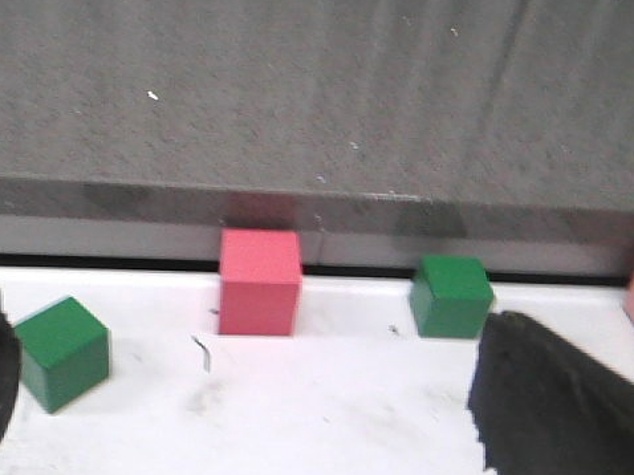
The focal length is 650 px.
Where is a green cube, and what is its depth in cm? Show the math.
Pixel: (64, 339)
Opposite edges: (38, 312), (86, 390)
Apparent size = sqrt((86 - 38)**2 + (390 - 312)**2) = 92 px
Actual size ~ 6.2 cm
Distance = focal length * actual size / apparent size = 650 * 6.2 / 92 = 43.8 cm
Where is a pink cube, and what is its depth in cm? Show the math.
Pixel: (261, 259)
Opposite edges: (259, 335), (262, 231)
Apparent size = sqrt((262 - 259)**2 + (335 - 231)**2) = 104 px
Actual size ~ 8.0 cm
Distance = focal length * actual size / apparent size = 650 * 8.0 / 104 = 50.0 cm
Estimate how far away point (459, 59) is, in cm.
76.5
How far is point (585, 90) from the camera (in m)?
0.72
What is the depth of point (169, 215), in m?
0.52
